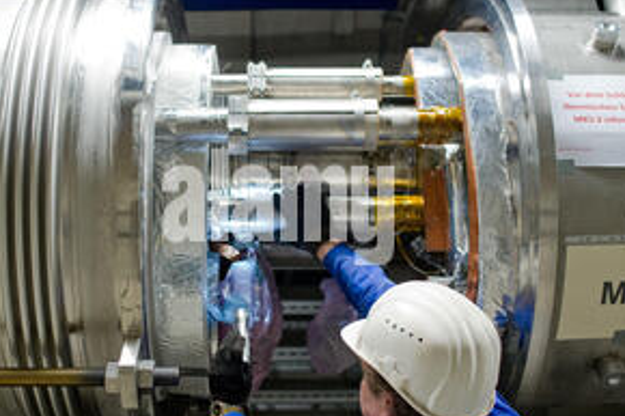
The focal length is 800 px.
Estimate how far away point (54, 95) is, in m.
1.474
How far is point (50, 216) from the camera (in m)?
1.431
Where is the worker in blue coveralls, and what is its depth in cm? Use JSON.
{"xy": [401, 410], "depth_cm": 144.9}
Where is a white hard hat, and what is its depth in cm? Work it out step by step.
Position in the image: (432, 350)
Edge pixels: (376, 302), (492, 401)
Size in the image = √((492 − 376)² + (401 − 302)²) = 153 px
Actual size ≈ 27.2 cm
Depth = focal length × actual size / size in the image = 800 × 27.2 / 153 = 142.2 cm
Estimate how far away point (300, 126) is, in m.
1.617
